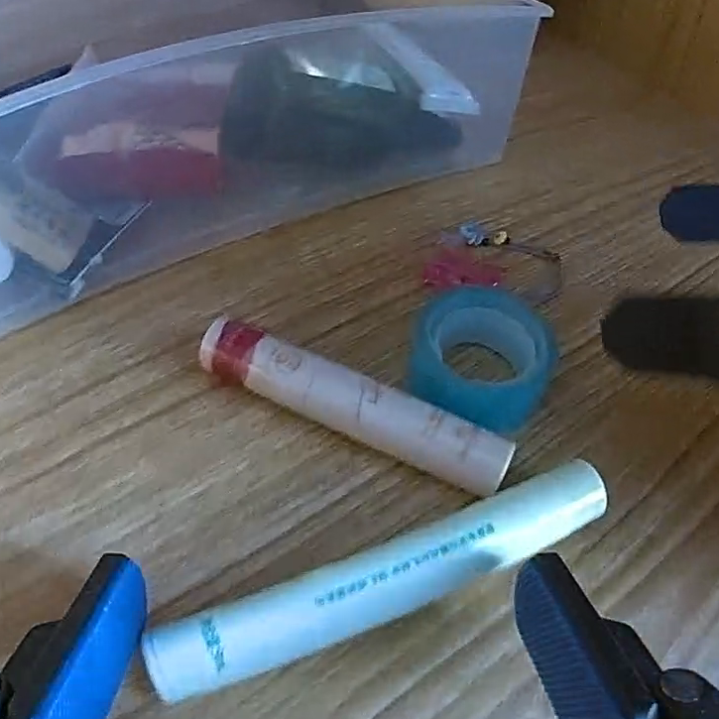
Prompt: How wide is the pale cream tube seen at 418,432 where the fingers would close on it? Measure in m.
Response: 0.015 m.

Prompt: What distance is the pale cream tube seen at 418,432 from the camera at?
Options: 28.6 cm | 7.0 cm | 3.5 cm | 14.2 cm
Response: 14.2 cm

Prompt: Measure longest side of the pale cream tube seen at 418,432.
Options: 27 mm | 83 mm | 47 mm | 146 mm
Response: 83 mm

